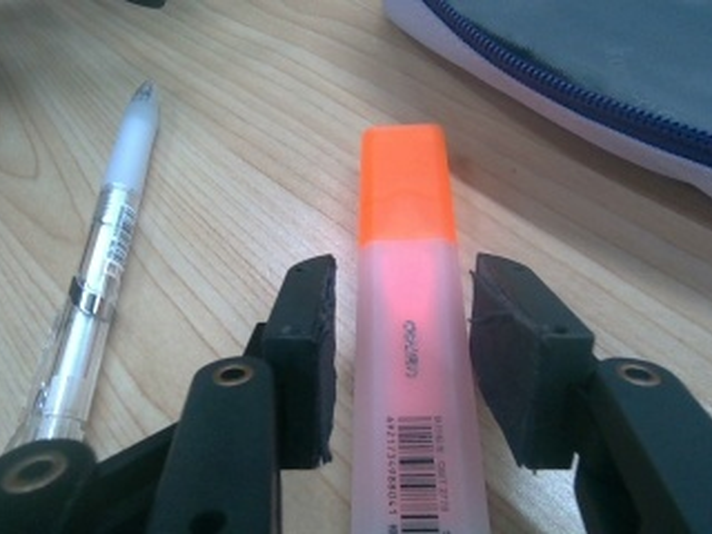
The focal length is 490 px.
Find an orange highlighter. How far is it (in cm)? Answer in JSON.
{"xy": [419, 488], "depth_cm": 8.6}
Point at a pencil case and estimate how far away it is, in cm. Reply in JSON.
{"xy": [690, 83], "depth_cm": 14.7}
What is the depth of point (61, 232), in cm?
14.8
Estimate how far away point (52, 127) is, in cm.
17.7
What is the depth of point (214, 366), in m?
0.07
